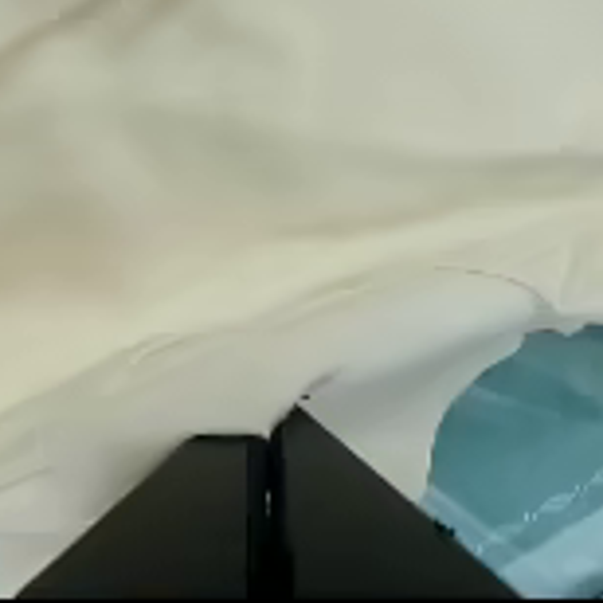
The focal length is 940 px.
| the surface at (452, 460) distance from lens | 377 mm. |
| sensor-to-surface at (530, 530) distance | 430 mm. |
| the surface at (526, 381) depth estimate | 388 mm. |
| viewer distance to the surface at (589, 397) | 421 mm. |
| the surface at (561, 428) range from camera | 416 mm. |
